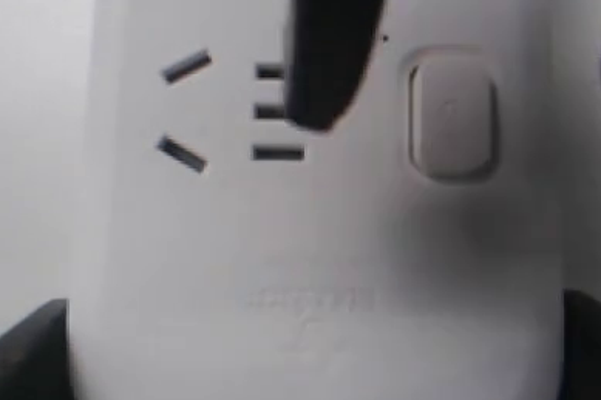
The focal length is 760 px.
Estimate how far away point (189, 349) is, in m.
0.103
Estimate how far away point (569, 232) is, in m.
0.138
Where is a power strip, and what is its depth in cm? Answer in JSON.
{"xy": [309, 291], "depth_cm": 10.5}
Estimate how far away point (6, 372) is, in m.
0.093
